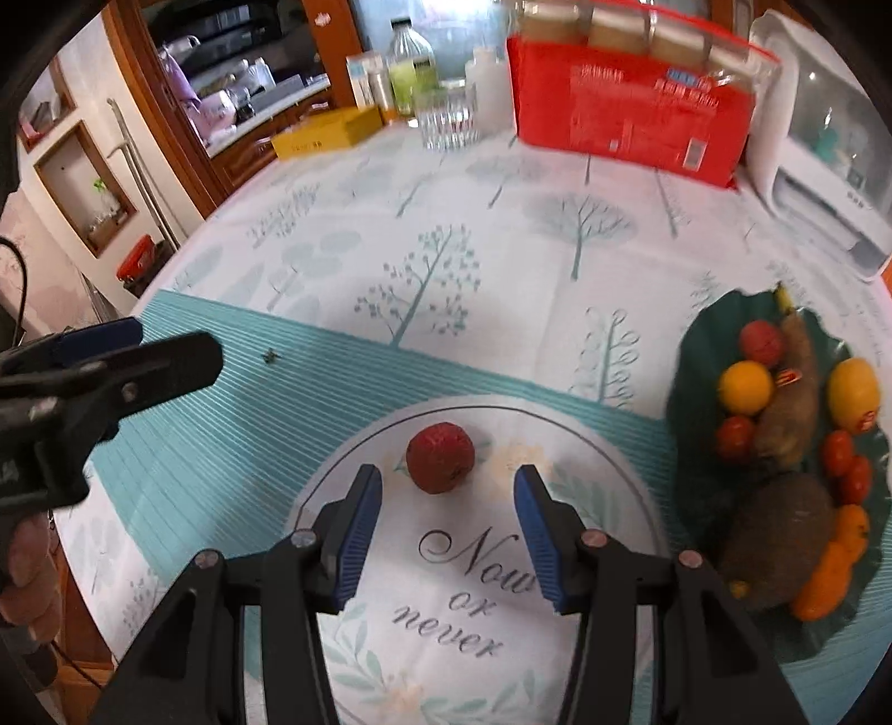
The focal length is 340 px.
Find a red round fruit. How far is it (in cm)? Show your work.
Pixel: (441, 458)
Edges: (411, 478), (469, 436)
Apparent size = sqrt((469 - 411)**2 + (478 - 436)**2) = 72 px
Actual size ~ 3.3 cm
Distance from the camera = focal length * actual size / apparent size = 340 * 3.3 / 72 = 15.6 cm
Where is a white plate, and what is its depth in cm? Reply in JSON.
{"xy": [614, 474], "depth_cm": 15.2}
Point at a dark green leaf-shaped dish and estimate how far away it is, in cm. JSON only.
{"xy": [697, 346], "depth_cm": 15.1}
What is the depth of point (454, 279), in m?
0.232
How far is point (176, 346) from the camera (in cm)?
7.7
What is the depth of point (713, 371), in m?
0.149
